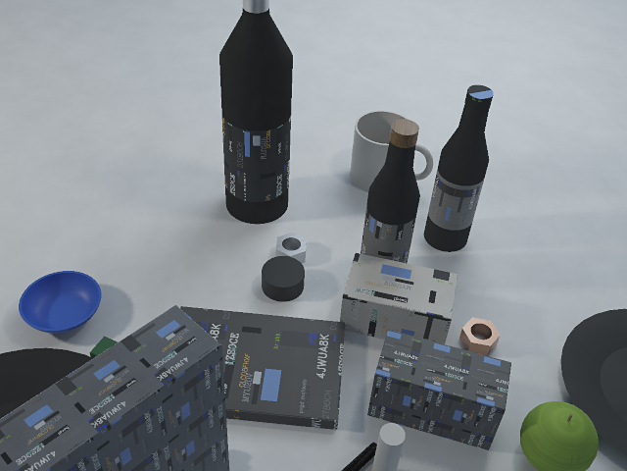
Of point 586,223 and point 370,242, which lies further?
point 586,223

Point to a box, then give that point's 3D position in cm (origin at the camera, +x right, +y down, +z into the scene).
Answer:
[440, 390], at (12.6, 15.4, 72.3)

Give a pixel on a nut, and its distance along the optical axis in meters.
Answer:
(292, 243), 0.960 meters

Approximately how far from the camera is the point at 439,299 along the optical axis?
0.83m

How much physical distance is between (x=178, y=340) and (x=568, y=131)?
0.89 metres

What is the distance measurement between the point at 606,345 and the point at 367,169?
390 mm

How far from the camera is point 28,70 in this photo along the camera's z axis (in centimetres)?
125.0

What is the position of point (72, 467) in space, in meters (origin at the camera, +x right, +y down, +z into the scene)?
(-0.150, 0.144, 0.453)

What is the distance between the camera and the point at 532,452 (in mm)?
719

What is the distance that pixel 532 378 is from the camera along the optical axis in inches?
32.79

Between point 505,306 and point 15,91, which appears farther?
point 15,91

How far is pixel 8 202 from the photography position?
1004mm

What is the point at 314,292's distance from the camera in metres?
0.91

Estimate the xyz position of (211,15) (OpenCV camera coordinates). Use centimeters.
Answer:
(-20.1, -43.1, 142.5)

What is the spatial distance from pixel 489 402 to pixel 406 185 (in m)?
0.25

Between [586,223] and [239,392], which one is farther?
[586,223]

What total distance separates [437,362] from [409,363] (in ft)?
0.10

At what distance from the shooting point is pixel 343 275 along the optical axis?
936 millimetres

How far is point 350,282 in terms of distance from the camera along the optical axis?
2.768 ft
